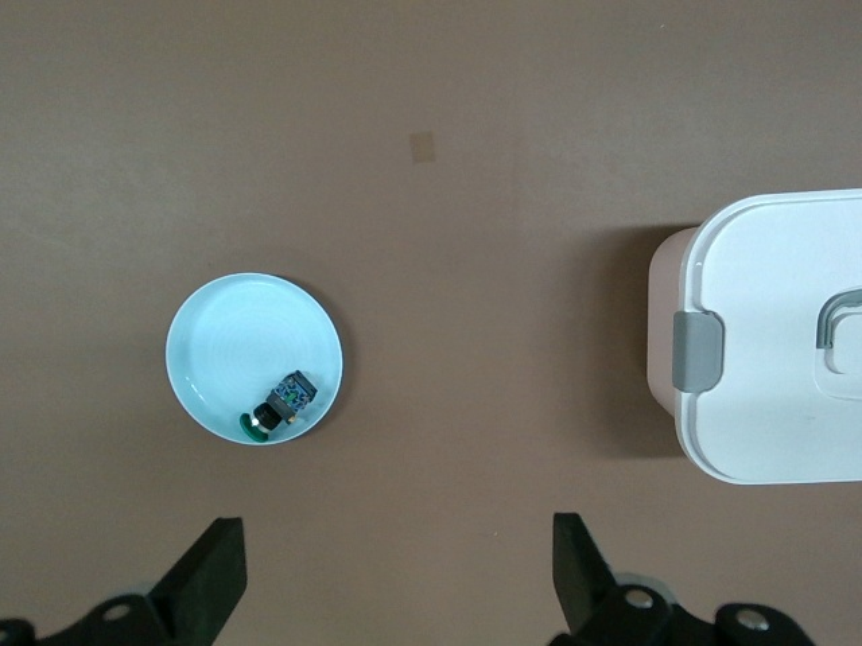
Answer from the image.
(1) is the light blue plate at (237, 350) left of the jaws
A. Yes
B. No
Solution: A. Yes
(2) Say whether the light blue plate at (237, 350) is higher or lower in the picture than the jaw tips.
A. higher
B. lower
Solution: A. higher
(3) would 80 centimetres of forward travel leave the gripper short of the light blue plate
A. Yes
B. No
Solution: B. No
